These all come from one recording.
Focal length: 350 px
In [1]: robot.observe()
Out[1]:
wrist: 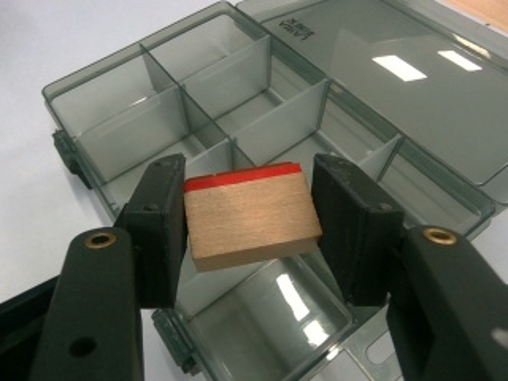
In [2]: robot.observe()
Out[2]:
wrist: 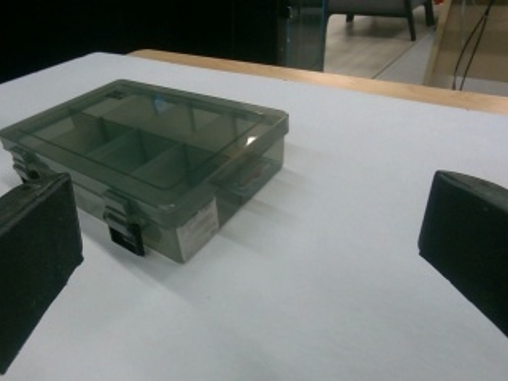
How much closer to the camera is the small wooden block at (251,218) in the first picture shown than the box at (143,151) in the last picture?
162mm.
